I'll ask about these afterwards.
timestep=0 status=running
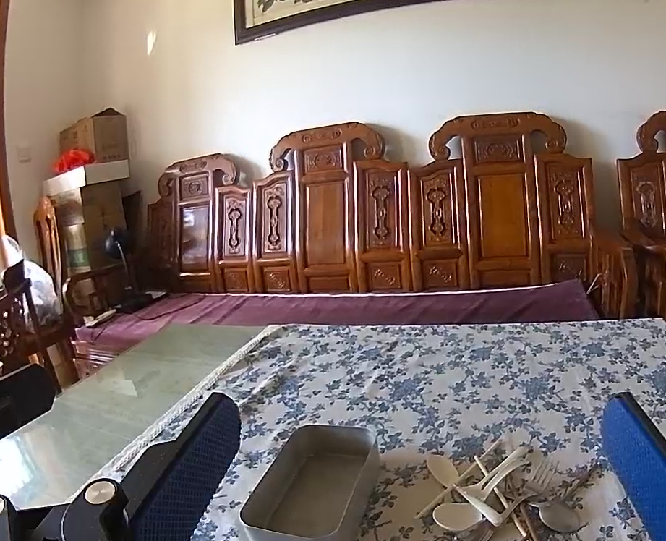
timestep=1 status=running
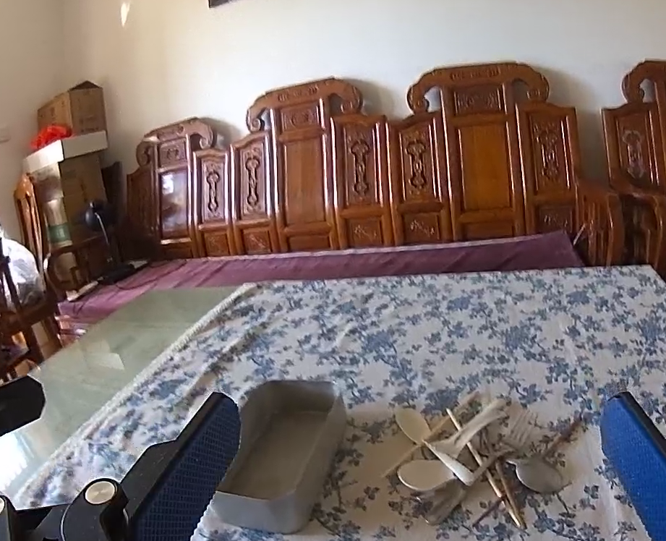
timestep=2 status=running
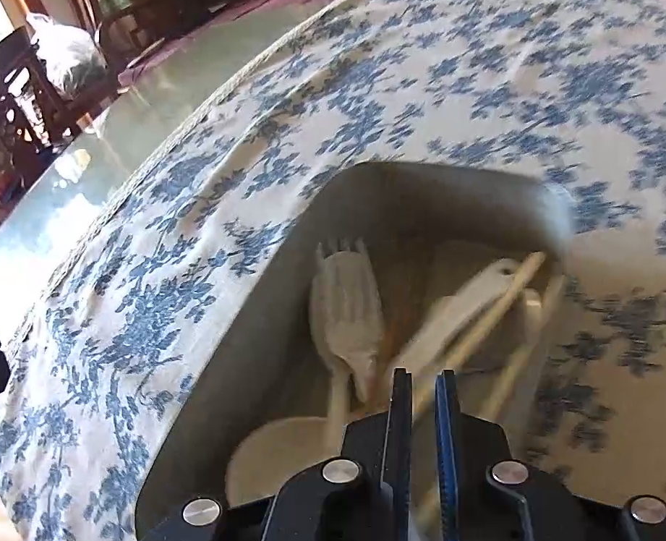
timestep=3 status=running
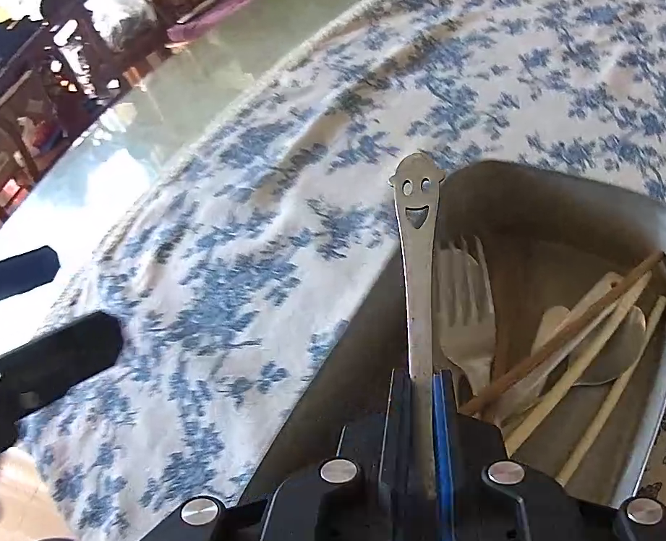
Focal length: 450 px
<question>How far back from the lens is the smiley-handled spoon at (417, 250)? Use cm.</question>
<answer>14.2</answer>
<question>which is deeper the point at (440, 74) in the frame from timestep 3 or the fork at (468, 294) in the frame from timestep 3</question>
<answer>point at (440, 74) in the frame from timestep 3</answer>
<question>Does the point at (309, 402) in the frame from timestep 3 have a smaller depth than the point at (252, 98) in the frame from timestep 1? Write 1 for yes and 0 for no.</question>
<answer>1</answer>
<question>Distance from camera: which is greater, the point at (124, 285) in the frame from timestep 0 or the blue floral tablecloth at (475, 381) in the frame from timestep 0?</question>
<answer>point at (124, 285) in the frame from timestep 0</answer>
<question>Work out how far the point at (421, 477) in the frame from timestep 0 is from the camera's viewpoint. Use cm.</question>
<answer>53.5</answer>
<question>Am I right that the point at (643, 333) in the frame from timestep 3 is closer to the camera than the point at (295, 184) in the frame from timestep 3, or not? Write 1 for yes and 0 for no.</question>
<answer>1</answer>
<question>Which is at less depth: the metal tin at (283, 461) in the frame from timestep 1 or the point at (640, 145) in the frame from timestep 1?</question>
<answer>metal tin at (283, 461) in the frame from timestep 1</answer>
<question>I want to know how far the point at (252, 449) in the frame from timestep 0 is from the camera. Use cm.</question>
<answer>65.6</answer>
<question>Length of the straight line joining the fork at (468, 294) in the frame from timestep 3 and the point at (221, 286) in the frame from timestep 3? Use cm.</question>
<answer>16.8</answer>
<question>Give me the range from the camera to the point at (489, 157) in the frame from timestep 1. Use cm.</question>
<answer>148.6</answer>
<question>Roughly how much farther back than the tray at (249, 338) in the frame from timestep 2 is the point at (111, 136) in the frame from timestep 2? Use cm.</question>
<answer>41.1</answer>
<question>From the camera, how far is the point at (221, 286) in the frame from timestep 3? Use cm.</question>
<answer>29.5</answer>
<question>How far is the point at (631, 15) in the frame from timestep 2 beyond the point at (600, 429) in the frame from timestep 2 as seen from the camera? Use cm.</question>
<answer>20.8</answer>
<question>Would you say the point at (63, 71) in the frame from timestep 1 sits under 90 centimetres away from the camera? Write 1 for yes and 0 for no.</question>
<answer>0</answer>
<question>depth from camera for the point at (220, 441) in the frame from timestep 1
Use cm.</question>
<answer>11.0</answer>
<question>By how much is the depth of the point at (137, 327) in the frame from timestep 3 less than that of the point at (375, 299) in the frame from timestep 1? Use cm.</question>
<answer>62.2</answer>
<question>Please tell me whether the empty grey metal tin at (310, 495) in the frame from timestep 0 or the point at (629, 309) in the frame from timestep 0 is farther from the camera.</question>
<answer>point at (629, 309) in the frame from timestep 0</answer>
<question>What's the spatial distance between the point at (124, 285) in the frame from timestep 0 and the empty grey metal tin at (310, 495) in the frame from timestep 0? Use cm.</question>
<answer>184.2</answer>
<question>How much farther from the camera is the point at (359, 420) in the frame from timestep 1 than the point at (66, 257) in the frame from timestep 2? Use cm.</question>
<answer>15.0</answer>
